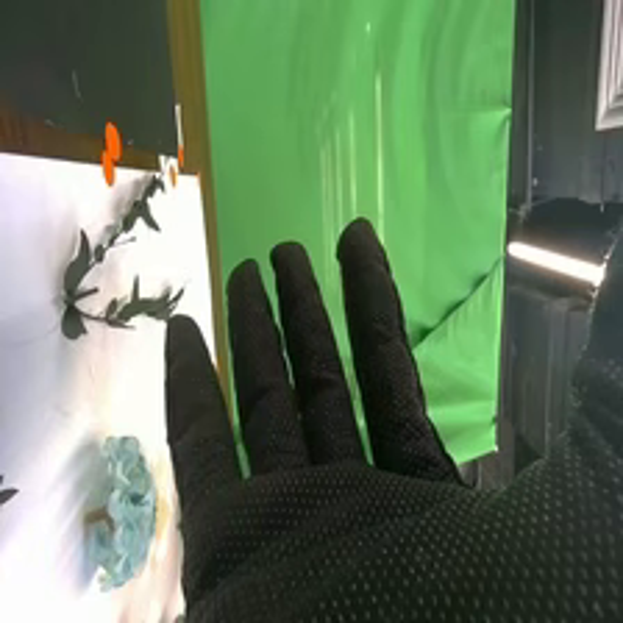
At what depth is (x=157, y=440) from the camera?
9.60 inches

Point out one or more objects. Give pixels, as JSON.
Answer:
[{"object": "dark leafy stem", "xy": [84, 265]}, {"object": "pale blue flower", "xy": [129, 513]}]

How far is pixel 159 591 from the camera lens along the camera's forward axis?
0.236 meters

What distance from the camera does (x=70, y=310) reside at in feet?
0.536
